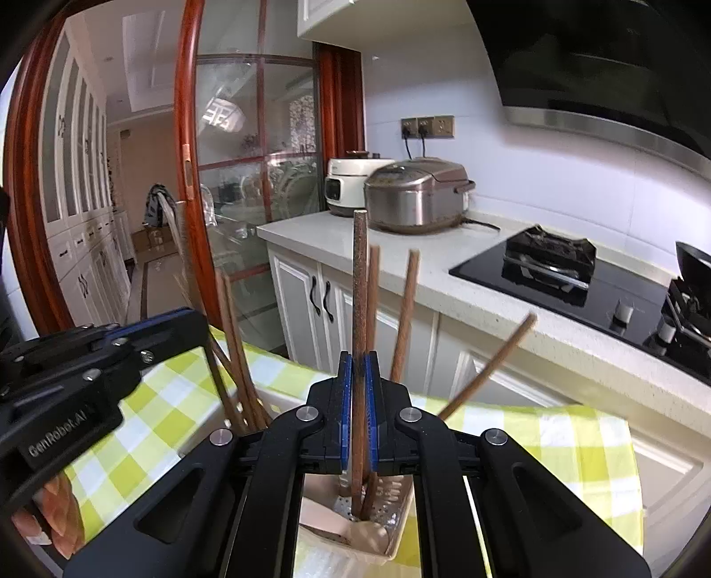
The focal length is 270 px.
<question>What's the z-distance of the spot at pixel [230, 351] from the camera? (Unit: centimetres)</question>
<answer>18 cm</answer>
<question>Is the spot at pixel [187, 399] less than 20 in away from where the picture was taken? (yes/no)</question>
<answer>Yes</answer>
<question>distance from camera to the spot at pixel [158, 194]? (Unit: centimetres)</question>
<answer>157 cm</answer>
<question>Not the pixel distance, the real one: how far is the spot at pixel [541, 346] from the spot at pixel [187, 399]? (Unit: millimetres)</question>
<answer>535 mm</answer>
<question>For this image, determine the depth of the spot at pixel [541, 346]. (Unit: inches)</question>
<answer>13 in</answer>
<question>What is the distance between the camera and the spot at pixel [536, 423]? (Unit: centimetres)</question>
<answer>28 cm</answer>
